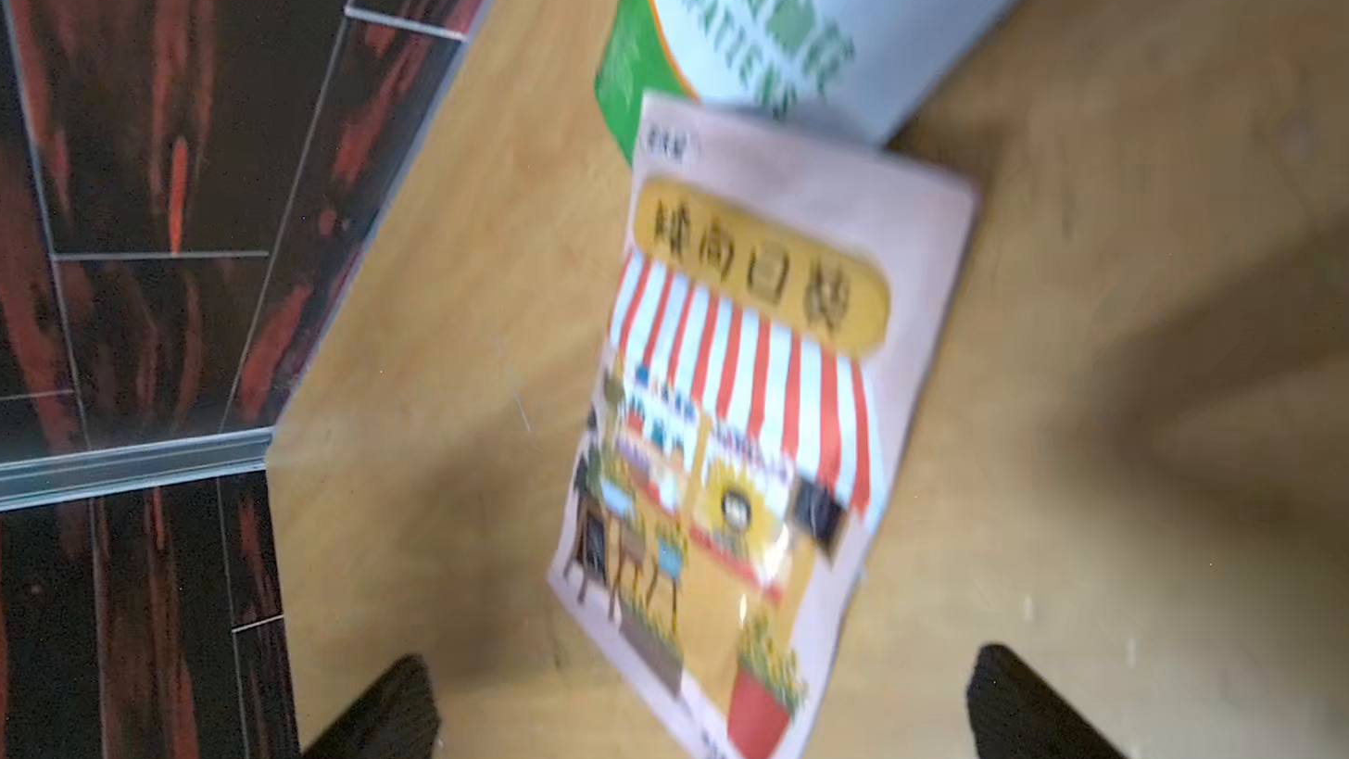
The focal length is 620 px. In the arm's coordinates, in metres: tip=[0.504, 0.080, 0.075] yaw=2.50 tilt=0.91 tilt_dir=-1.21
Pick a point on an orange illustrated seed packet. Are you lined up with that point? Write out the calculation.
Orange illustrated seed packet: at (749, 433)
Going straight down, the gripper lands at: (903, 569)
Gap right in the image ~ -0.042 m
Gap up in the image ~ 0.024 m
Image right, in the arm's axes = (cos(yaw), sin(yaw)) = (cos(2.50), sin(2.50)) = (-0.801, 0.598)
Image up, in the arm's axes = (-sin(yaw), cos(yaw)) = (-0.598, -0.801)
Move = gap right * image right + gap up * image up = -0.042 * (-0.801, 0.598) + 0.024 * (-0.598, -0.801) = (0.019, -0.044) m
New position = tip + move = (0.504, 0.080) + (0.019, -0.044) = (0.523, 0.036) m
Length of the move = sqrt(0.019**2 + (-0.044)**2) = 0.048 m
Lined up (within 0.02 m)? 0.048 >= 0.02, so no
